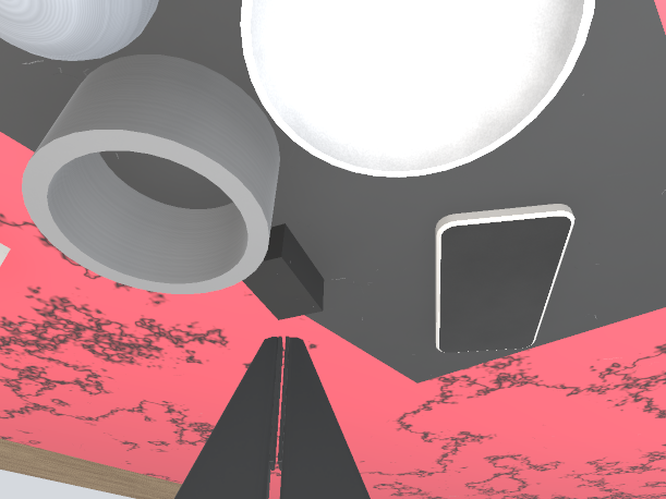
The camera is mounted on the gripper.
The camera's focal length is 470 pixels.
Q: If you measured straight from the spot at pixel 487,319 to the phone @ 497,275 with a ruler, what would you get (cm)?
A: About 4.9 centimetres apart.
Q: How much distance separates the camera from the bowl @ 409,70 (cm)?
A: It's about 17.9 centimetres away.
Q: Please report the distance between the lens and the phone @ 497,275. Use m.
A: Looks like 0.270 metres.
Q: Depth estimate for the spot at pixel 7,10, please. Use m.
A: 0.113 metres from the camera.
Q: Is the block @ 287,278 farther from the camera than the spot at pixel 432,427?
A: No
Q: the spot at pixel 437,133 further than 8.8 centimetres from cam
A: Yes
